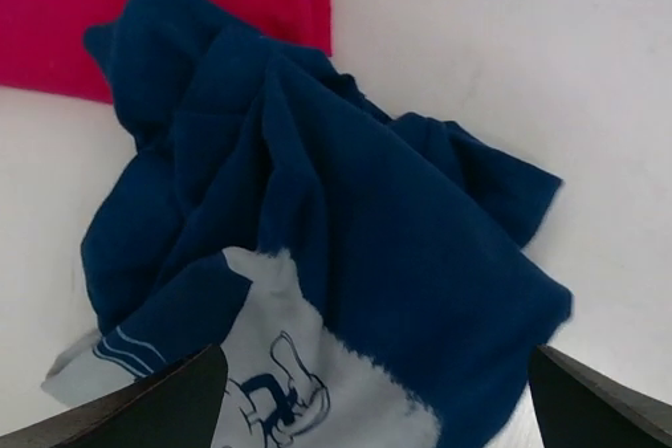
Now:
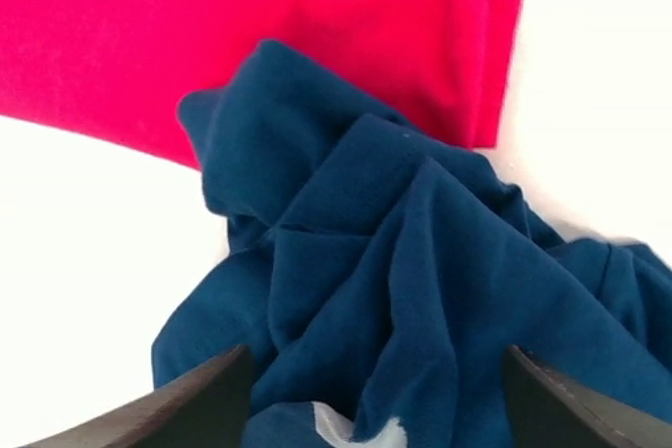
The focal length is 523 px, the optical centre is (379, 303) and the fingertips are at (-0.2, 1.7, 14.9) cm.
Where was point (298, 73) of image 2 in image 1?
out of view
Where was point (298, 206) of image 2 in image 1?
[188, 95]
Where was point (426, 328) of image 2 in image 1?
[296, 163]
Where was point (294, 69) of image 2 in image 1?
out of view
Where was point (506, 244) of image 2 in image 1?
[345, 112]
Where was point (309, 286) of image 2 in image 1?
[204, 159]
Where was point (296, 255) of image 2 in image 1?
[191, 131]
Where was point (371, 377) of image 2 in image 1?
[262, 210]
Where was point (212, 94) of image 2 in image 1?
[108, 24]
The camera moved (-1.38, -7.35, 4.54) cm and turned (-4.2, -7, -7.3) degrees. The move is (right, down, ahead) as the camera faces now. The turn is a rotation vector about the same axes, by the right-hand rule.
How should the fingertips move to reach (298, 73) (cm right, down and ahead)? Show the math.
Match in image 1: out of view, so can't triangulate
Estimated depth ≈ 14.7 cm
Right of the camera = (x - centre x) × depth / focal length = (298 - 379) × 14.7 / 523 = -2.3 cm
Down from the camera = (y - centre y) × depth / focal length = (73 - 303) × 14.7 / 523 = -6.5 cm
From the fingertips = (right, down, depth) - fingertips = (-2.3, -6.5, 14.7) - (-0.2, 1.7, 14.9) = (-2.1, -8.2, -0.2) cm
Between the fingers? no
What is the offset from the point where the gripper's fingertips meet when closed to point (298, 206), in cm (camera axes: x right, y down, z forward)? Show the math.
Match in image 1: (188, 95)
Lens distortion: small
Without the rotation = (188, 95) rotated by (4.2, 7, 7.3) degrees = (282, 38)
Disparity in y = 38 - 206 = -168 px
Pixels from centre = 38 - 303 = -265 px
Depth = (focal length × move down - pixels from centre × move ahead) / disparity = (523 × (-7.35) - (-265) × 4.54) / (-168) = (-3844.05 - (-1203.1)) / (-168) = -2640.95 / (-168) = 15.7 cm
Right of the camera = (x - centre x) × depth / focal length = (298 - 379) × 15.7 / 523 = -2.4 cm
Down from the camera = (y - centre y) × depth / focal length = (206 - 303) × 15.7 / 523 = -2.9 cm
From the fingertips = (right, down, depth) - fingertips = (-2.4, -2.9, 15.7) - (-0.2, 1.7, 14.9) = (-2.2, -4.6, 0.8) cm
Between the fingers? no
